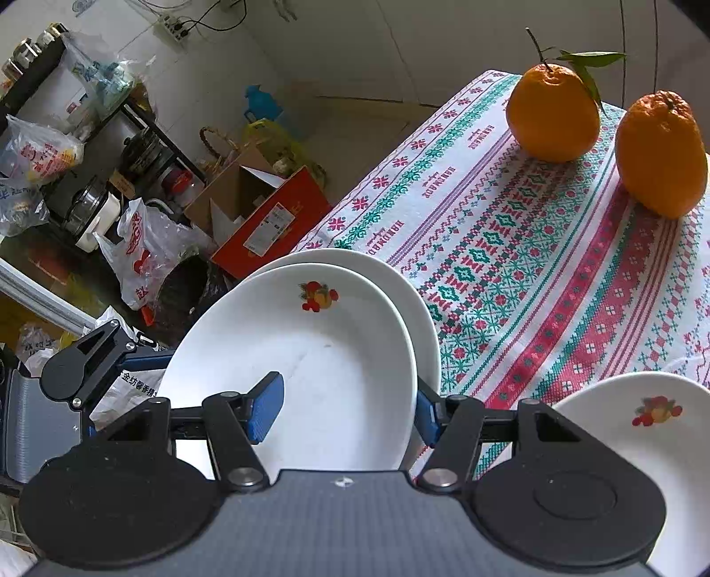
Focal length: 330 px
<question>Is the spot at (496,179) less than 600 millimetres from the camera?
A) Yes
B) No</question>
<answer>A</answer>
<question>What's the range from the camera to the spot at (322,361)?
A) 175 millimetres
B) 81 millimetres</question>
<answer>A</answer>
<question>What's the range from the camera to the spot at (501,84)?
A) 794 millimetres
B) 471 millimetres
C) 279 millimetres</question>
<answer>C</answer>
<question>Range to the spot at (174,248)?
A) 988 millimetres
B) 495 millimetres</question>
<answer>A</answer>
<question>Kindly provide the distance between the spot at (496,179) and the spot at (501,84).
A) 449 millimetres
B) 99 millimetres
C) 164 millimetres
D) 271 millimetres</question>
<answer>C</answer>
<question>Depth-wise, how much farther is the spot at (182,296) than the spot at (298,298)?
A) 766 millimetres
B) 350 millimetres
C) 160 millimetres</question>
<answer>A</answer>
